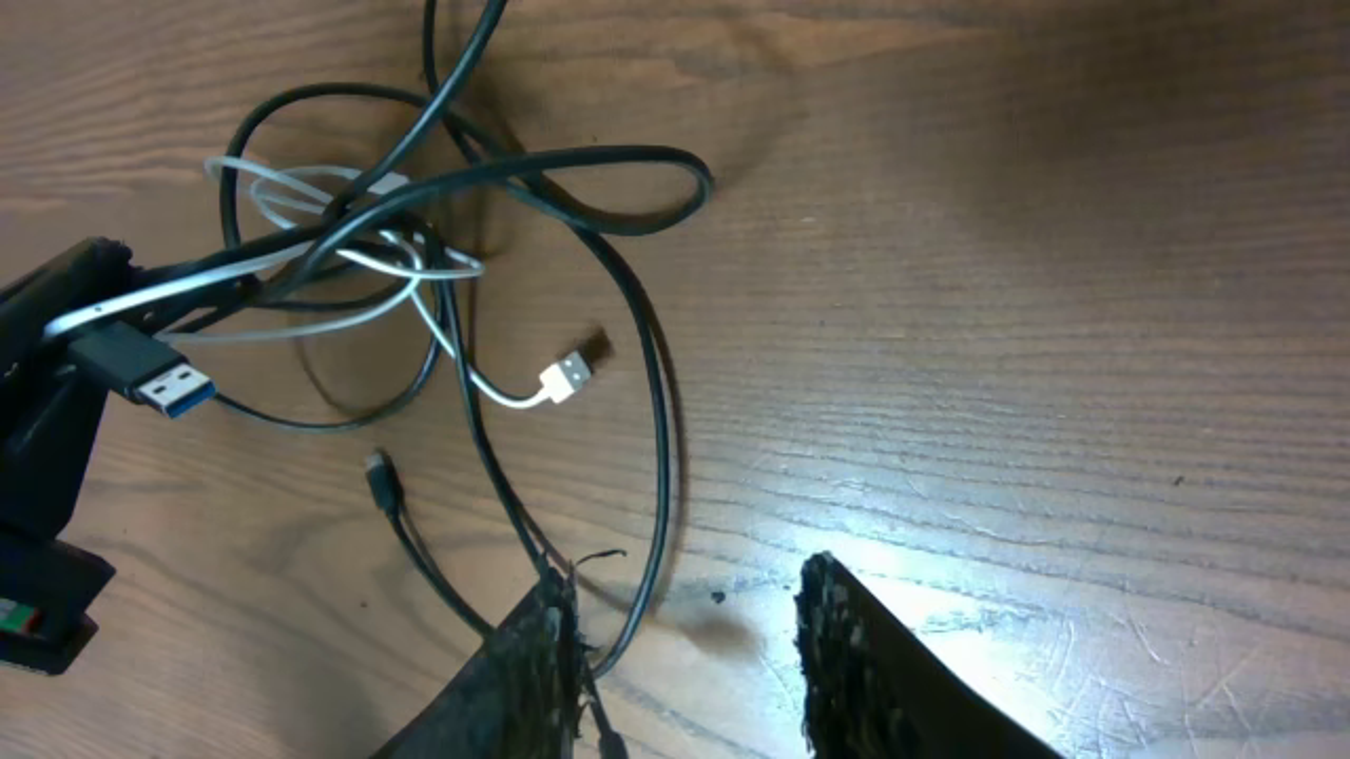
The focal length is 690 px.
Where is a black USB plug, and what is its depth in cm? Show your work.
Position in the image: (129, 361)
Endpoints: (127, 396), (157, 341)
Span in the image = sqrt((157 - 127)^2 + (396 - 341)^2) = 63 px
Actual span ≈ 1.6 cm
Distance from the camera = focal length * actual span / span in the image = 690 * 1.6 / 63 = 17.5 cm
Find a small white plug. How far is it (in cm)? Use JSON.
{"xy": [564, 376], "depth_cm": 27.4}
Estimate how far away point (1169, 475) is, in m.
0.194
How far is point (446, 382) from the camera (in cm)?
31.6
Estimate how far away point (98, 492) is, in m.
0.472
